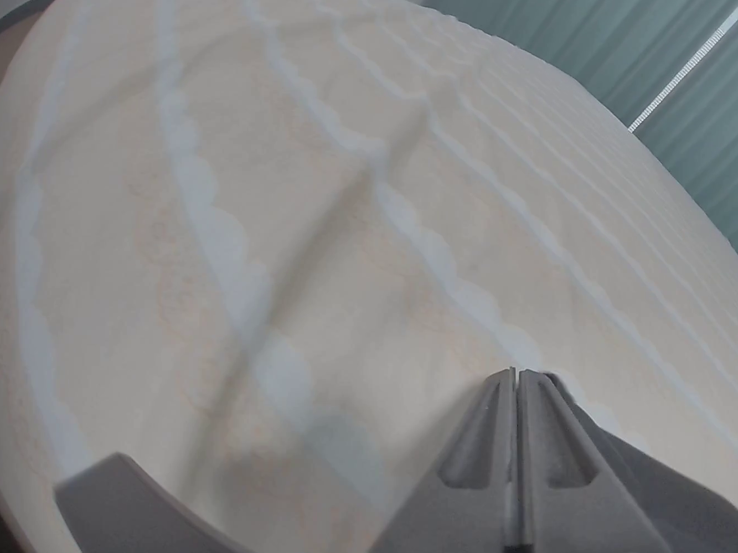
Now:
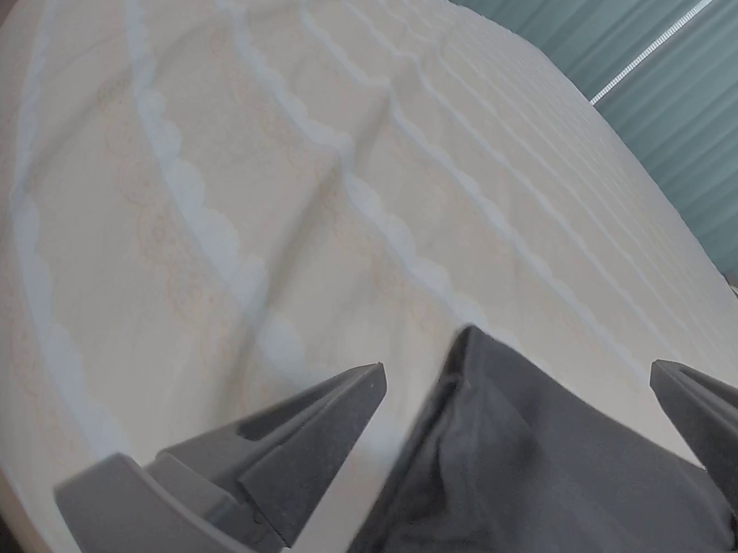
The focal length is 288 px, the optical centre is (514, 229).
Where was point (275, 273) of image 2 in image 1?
[283, 288]
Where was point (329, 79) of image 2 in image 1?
[365, 91]
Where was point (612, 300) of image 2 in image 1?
[675, 332]
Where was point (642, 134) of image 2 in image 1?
[683, 160]
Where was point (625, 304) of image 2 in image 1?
[688, 336]
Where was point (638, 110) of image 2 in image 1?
[677, 135]
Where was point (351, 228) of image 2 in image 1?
[381, 242]
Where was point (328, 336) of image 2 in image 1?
[342, 371]
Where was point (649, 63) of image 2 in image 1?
[685, 86]
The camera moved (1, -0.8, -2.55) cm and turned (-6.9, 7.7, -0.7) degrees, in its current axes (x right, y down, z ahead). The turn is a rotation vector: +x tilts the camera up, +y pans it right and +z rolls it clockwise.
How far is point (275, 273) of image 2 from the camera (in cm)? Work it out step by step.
Match in image 1: (283, 288)
Lens distortion: too large to triangulate
Depth ≈ 9.1 cm
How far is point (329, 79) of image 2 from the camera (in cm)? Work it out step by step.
Match in image 1: (365, 91)
Lens distortion: too large to triangulate
Depth ≈ 17.1 cm
